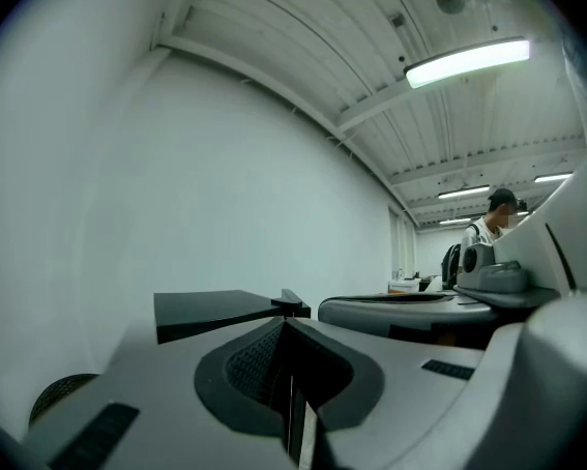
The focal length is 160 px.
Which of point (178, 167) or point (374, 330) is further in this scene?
point (178, 167)

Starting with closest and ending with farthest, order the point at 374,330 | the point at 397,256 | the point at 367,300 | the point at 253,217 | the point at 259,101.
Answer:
the point at 374,330
the point at 367,300
the point at 253,217
the point at 259,101
the point at 397,256

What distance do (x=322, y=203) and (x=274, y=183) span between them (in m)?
0.555

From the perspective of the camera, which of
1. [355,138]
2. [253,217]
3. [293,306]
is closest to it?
[293,306]

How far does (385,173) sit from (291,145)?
221.9 cm

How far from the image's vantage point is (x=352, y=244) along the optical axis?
180.3 centimetres

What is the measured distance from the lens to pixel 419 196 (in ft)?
11.697

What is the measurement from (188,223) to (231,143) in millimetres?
616

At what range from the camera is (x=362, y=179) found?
2.255 meters

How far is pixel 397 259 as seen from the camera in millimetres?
3488

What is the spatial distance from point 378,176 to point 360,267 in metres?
1.702

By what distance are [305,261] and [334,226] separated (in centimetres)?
55.4

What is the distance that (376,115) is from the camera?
1.523 metres

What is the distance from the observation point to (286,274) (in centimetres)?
112.9

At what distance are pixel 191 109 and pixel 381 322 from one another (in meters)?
1.334

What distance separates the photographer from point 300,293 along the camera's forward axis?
47.25 inches

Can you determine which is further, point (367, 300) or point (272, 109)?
point (272, 109)

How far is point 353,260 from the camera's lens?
5.870ft

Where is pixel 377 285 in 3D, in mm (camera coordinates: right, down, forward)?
(1340, 788, 2278)

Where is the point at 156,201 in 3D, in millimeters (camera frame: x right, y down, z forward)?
(-699, -181, 636)

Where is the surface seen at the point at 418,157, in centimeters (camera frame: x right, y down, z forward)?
(213.4, -131.8, 214.4)

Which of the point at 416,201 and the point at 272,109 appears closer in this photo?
the point at 272,109

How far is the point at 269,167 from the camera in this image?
3.714 ft
